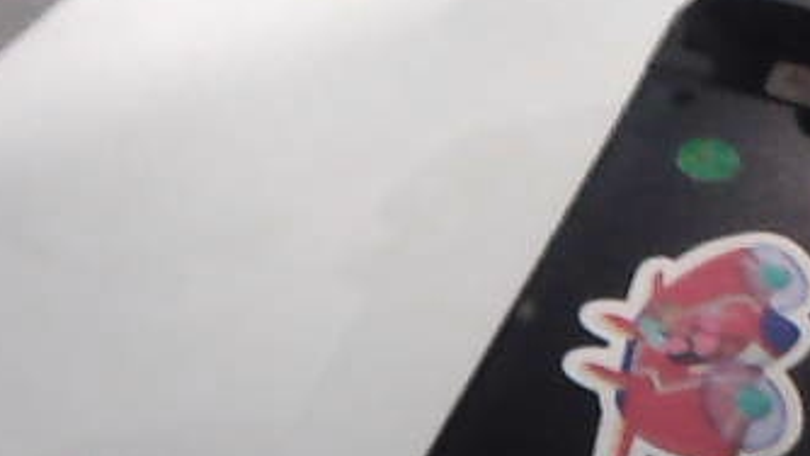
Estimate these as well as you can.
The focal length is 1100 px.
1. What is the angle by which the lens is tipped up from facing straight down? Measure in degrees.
about 42 degrees
